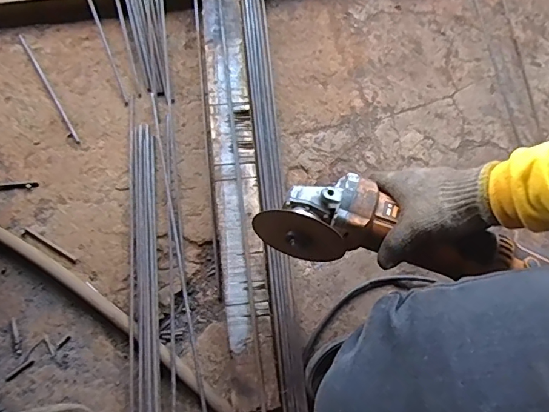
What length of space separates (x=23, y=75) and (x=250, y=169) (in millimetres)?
414

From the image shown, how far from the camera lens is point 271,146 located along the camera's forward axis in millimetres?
653

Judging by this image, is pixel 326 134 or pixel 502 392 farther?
pixel 326 134

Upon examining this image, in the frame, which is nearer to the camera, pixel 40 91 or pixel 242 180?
pixel 242 180

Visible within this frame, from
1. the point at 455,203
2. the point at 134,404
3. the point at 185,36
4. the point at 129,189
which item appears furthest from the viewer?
the point at 185,36

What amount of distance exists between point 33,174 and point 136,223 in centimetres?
18.4

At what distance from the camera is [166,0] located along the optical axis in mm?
731

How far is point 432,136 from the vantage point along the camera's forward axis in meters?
0.676

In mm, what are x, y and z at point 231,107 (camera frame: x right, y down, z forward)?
(-62, -140, 644)

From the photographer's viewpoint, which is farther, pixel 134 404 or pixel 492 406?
pixel 134 404

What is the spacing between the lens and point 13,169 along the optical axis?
0.686 meters

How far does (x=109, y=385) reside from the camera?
60.0cm

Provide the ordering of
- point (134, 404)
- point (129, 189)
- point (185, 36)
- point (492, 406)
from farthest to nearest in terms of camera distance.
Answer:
point (185, 36) → point (129, 189) → point (134, 404) → point (492, 406)

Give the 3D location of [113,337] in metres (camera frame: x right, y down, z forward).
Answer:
(-0.220, 0.180, 0.618)

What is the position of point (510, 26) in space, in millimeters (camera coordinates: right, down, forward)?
(373, -283, 717)

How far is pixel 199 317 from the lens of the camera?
62.3cm

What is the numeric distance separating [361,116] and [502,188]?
0.320m

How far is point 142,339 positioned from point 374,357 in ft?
1.505

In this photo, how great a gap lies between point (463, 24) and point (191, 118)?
45.8 cm

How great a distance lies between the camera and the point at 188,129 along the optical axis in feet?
2.275

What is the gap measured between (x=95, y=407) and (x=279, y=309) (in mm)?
273

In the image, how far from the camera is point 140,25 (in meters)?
0.724

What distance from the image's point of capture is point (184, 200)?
0.660 m
